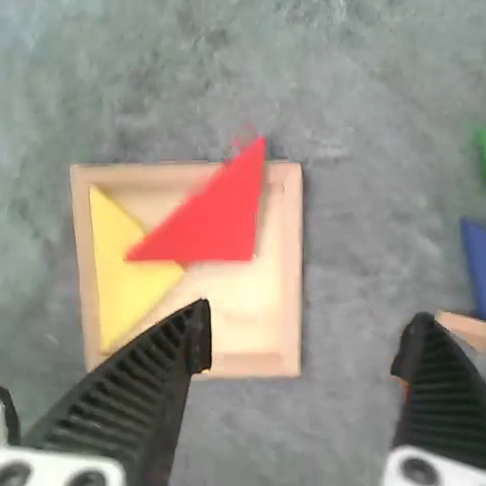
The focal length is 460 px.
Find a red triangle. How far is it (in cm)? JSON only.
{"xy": [211, 217], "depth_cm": 24.2}
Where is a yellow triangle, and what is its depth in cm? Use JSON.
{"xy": [124, 278], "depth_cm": 25.0}
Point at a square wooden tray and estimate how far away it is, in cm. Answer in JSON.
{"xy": [286, 263], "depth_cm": 24.6}
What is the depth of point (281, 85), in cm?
23.7
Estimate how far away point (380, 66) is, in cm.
23.3
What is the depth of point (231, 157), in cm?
24.5
